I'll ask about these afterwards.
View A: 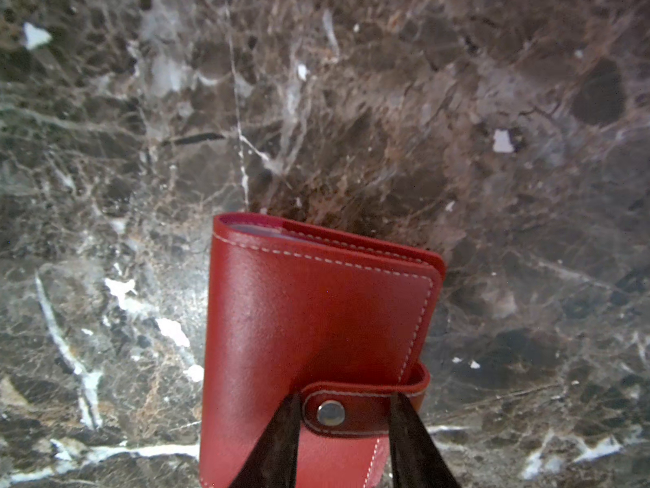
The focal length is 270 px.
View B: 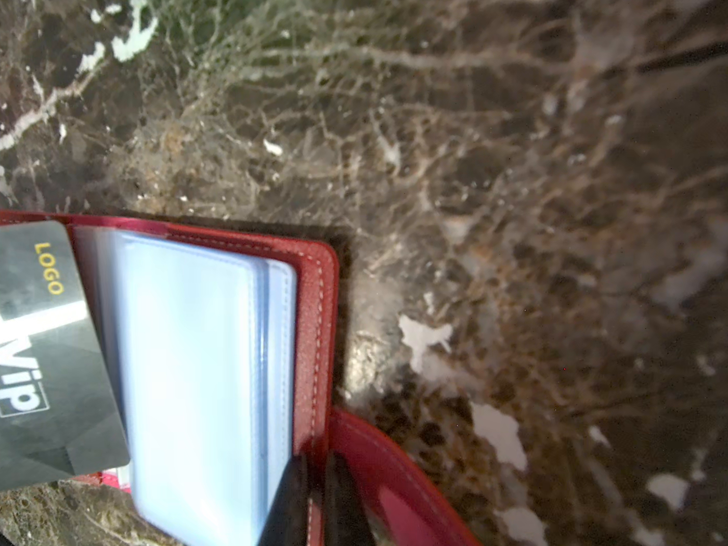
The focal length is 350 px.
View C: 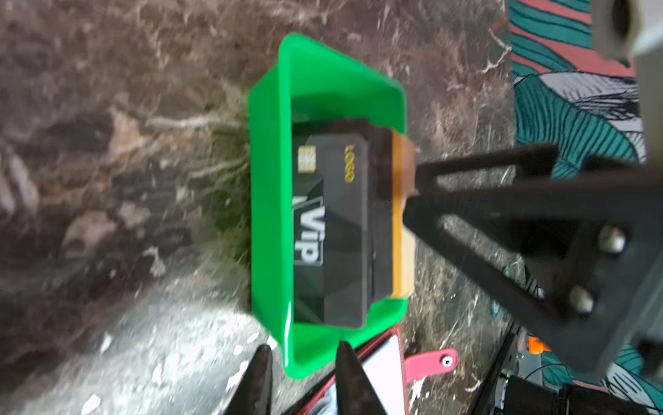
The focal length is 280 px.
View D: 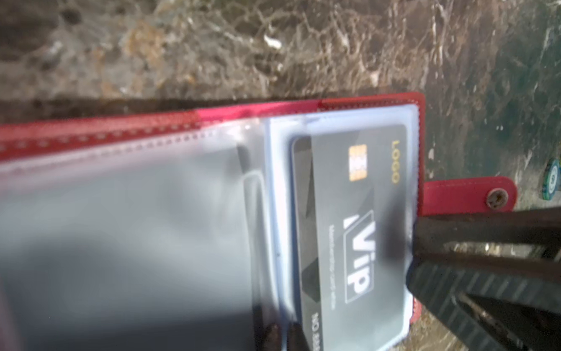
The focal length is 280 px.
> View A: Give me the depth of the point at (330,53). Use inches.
about 3.3 inches
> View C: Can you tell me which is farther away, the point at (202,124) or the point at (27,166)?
the point at (202,124)
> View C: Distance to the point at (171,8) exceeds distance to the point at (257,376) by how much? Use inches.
about 1.3 inches
